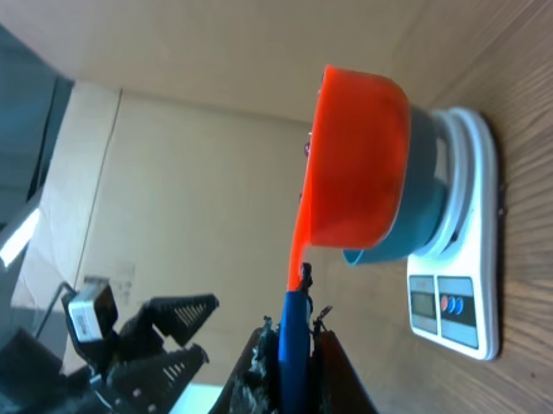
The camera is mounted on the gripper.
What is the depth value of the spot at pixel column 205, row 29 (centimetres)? 74.5
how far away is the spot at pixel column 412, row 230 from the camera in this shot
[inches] 13.0
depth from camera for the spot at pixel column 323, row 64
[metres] 0.793
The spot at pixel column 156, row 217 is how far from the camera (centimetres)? 119.2
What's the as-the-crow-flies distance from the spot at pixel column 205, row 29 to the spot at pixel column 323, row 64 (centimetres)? 22.9
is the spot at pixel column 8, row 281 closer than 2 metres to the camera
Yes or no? No.
